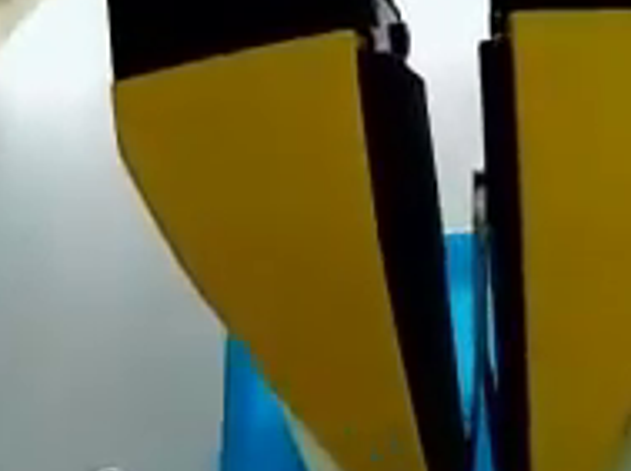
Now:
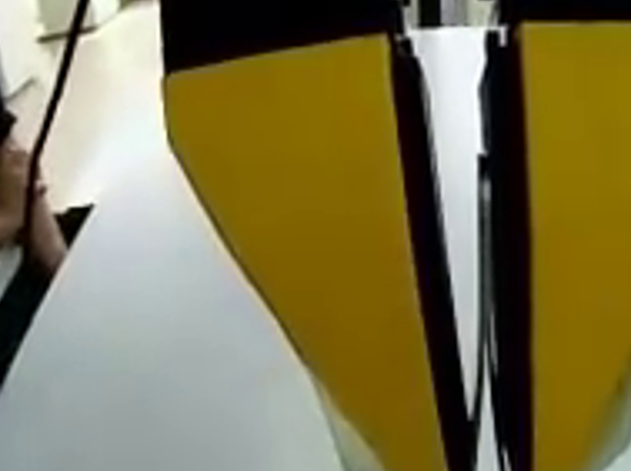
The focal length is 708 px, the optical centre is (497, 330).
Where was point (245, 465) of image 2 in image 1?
[23, 259]
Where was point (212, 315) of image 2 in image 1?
[33, 152]
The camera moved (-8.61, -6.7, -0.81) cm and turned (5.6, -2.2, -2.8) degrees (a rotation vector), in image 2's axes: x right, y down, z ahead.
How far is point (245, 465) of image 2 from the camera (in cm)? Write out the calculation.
Same point in image 1: (23, 259)
Lens distortion: too large to triangulate
Depth by eye ≈ 26.1 cm
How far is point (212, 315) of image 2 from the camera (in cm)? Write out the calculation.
Same point in image 1: (33, 152)
Lens distortion: too large to triangulate
Depth by eye ≈ 33.1 cm
